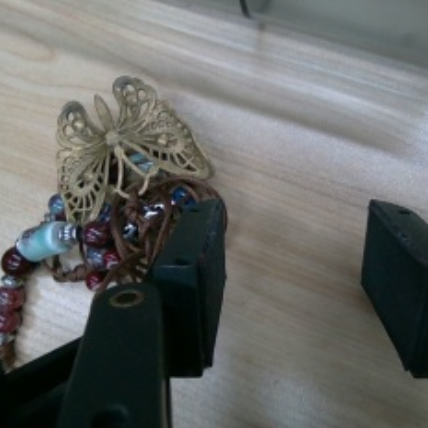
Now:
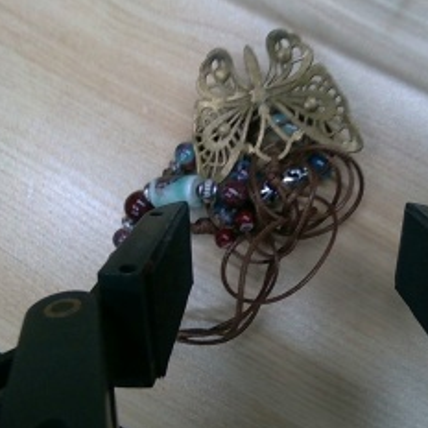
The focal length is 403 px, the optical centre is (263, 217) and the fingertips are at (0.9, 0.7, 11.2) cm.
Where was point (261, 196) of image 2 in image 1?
[122, 233]
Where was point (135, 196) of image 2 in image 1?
[10, 251]
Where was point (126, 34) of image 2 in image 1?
[6, 104]
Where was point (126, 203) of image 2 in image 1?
[2, 260]
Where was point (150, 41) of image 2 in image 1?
[28, 108]
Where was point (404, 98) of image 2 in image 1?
[262, 125]
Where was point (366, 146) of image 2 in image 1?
[229, 173]
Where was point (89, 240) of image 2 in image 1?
out of view
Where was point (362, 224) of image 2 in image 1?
[238, 250]
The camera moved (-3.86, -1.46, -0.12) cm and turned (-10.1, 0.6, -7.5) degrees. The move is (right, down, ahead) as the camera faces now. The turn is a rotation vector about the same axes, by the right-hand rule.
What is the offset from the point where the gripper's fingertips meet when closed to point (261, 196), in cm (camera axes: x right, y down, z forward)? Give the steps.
In image 1: (122, 233)
Lens distortion: small
Without the rotation = (122, 233) rotated by (10.1, -0.6, 7.5) degrees = (119, 142)
Disparity in x = 119 - 261 = -142 px
Pixels from centre = 119 - 263 = -144 px
Depth = (focal length * move right - pixels from centre * move ahead) / disparity = (403 * (-3.86) - (-144) * (-0.12)) / (-142) = (-1555.58 - 17.28) / (-142) = -1572.86 / (-142) = 11.1 cm
Right of the camera = (x - centre x) * depth / focal length = (261 - 263) * 11.1 / 403 = -0.1 cm
Down from the camera = (y - centre y) * depth / focal length = (196 - 217) * 11.1 / 403 = -0.6 cm
From the fingertips = (right, down, depth) - fingertips = (-0.1, -0.6, 11.1) - (0.9, 0.7, 11.2) = (-1.0, -1.3, -0.1) cm
Would closing now pinch that exact spot? maybe
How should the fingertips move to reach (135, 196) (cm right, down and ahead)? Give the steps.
In image 1: (10, 251)
Lens distortion: small
Without the rotation = (10, 251) rotated by (10.1, -0.6, 7.5) degrees = (4, 146)
Disparity in x = 4 - 135 = -131 px
Pixels from centre = 4 - 263 = -259 px
Depth = (focal length * move right - pixels from centre * move ahead) / disparity = (403 * (-3.86) - (-259) * (-0.12)) / (-131) = (-1555.58 - 31.08) / (-131) = -1586.66 / (-131) = 12.1 cm
Right of the camera = (x - centre x) * depth / focal length = (135 - 263) * 12.1 / 403 = -3.8 cm
Down from the camera = (y - centre y) * depth / focal length = (196 - 217) * 12.1 / 403 = -0.6 cm
From the fingertips = (right, down, depth) - fingertips = (-3.8, -0.6, 12.1) - (0.9, 0.7, 11.2) = (-4.7, -1.3, 0.9) cm
Would closing now pinch that exact spot? maybe
